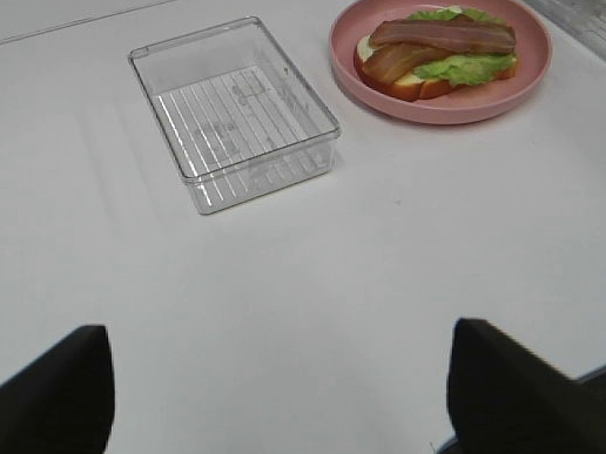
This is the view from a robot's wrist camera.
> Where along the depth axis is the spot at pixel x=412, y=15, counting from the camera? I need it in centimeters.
58.8cm
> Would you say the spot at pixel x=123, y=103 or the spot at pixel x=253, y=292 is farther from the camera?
the spot at pixel x=123, y=103
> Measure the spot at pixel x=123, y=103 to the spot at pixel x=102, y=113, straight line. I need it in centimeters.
2.3cm
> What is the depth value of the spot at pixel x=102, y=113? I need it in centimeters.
55.3cm
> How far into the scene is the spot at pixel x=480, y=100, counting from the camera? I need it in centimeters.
54.0cm
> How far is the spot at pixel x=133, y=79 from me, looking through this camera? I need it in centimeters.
58.5cm
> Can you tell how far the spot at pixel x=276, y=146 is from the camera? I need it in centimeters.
51.9cm
